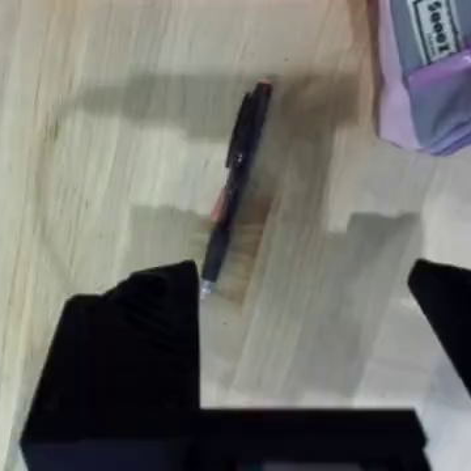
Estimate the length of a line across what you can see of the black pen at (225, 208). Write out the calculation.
Physical size ≈ 13.6 cm
Edge pixels: (204, 290), (260, 82)
Size in pixels = √((260 − 204)² + (290 − 82)²) = 215 px
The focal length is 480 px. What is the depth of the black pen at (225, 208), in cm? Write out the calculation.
Depth = focal length × physical size ÷ size in pixels = 480 × 13.6 ÷ 215 = 30.4 cm
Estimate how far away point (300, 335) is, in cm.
32.1
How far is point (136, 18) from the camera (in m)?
0.291
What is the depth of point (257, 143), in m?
0.298
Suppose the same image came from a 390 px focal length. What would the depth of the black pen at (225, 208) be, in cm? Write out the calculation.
Depth = focal length × physical size ÷ size in pixels = 390 × 13.6 ÷ 215 = 24.7 cm
